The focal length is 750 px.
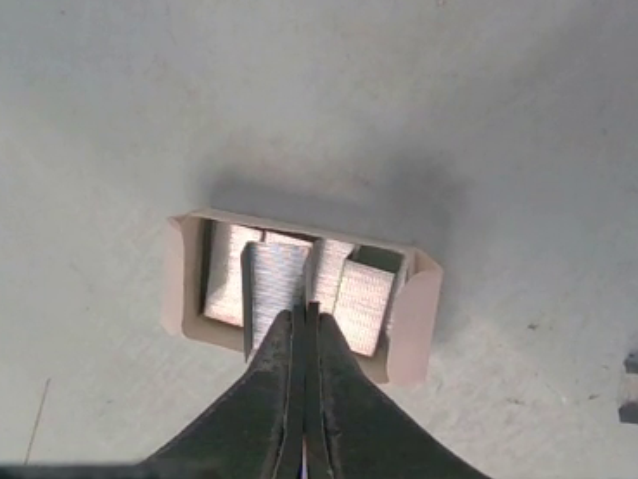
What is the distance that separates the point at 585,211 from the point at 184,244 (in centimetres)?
9.3

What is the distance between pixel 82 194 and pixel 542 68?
4.75 inches

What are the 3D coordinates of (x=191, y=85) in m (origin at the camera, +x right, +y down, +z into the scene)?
(-0.032, -0.038, 0.183)

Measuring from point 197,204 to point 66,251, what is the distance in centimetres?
4.4

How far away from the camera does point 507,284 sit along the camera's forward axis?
0.174 m

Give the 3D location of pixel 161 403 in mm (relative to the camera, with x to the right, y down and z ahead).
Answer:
(-45, 46, 210)

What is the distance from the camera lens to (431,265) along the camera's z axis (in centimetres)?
17.1

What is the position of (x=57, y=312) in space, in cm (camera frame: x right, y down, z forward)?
(-7.5, 2.1, 21.2)

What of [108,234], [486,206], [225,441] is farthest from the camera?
[108,234]

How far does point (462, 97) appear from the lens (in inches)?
6.53

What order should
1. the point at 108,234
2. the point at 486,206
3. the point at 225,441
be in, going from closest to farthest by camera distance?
the point at 225,441 → the point at 486,206 → the point at 108,234

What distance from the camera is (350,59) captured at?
170 millimetres

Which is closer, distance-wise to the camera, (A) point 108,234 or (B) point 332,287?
(B) point 332,287

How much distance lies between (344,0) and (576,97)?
0.055m

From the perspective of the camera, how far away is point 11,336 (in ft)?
0.719

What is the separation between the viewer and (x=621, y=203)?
0.532 feet

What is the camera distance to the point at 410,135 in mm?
171

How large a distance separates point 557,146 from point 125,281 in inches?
4.59

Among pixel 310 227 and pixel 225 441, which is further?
pixel 310 227

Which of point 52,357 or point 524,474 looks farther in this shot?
point 52,357

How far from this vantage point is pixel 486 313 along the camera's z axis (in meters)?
0.177

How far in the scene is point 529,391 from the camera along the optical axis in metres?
0.179

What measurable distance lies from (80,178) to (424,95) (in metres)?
0.094
